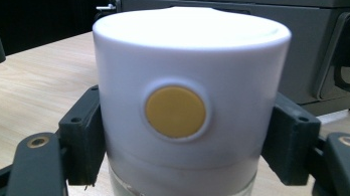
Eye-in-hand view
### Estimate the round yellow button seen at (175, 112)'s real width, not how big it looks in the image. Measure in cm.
approximately 1.5 cm

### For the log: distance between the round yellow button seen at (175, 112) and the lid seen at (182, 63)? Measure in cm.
approximately 1.3 cm

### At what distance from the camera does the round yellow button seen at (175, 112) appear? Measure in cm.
approximately 5.6 cm

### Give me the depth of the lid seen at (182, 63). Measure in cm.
approximately 5.1 cm

